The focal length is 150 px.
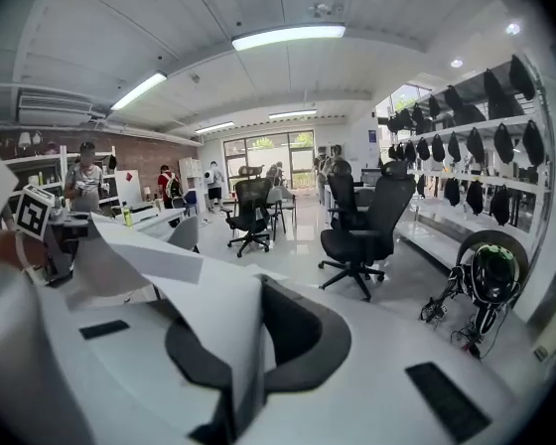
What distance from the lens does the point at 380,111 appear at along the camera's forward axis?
12.767ft

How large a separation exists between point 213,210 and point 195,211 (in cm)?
65.8

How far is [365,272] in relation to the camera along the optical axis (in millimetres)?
1307

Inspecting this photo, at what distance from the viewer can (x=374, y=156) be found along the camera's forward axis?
14.616 ft

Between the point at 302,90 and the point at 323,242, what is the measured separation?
3.249 m

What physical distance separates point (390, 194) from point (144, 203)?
2.215 metres

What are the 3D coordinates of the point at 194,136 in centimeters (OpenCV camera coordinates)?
(-306.3, -313.3, 444.8)

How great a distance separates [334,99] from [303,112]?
2.545 ft

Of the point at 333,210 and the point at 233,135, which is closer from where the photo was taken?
the point at 333,210

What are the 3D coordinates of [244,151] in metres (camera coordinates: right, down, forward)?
(-1.113, -2.412, 4.641)

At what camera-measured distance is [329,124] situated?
4214 millimetres

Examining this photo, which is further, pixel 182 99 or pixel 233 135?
pixel 233 135

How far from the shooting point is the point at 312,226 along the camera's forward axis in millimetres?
2842

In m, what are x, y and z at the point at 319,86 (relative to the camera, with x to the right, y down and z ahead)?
(0.930, -2.786, 2.366)

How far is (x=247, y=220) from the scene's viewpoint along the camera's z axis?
1.849 metres

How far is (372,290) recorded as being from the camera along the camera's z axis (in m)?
1.245

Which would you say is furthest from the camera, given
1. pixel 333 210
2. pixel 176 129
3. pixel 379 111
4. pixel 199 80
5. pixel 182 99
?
pixel 379 111

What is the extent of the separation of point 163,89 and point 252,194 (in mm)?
2607

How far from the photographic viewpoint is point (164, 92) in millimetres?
1674

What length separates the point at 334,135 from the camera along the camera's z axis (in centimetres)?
432.2

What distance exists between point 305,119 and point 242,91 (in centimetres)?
253.1

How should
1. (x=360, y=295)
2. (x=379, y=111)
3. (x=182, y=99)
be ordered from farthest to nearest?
1. (x=379, y=111)
2. (x=182, y=99)
3. (x=360, y=295)

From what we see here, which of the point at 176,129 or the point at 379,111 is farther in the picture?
the point at 379,111
